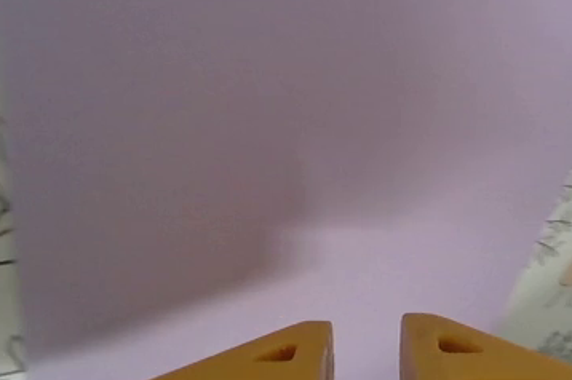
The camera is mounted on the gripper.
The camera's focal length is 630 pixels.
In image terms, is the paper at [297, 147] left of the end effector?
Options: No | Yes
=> Yes
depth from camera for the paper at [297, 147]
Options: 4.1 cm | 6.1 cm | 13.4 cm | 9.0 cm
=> 9.0 cm
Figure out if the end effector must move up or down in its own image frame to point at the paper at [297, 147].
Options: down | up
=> up
